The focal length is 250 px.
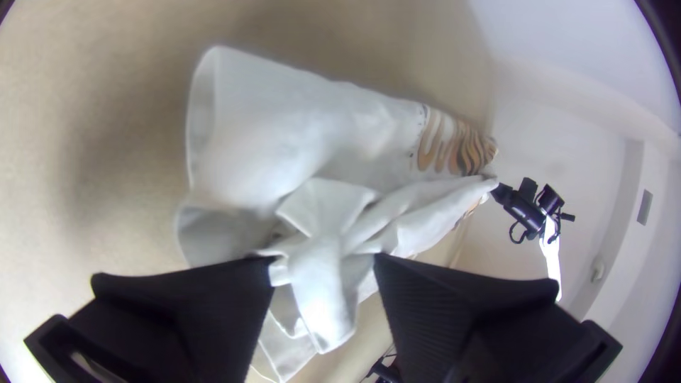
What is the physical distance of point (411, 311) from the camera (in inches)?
2.60

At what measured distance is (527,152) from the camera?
2.591 feet

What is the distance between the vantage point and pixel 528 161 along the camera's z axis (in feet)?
2.659
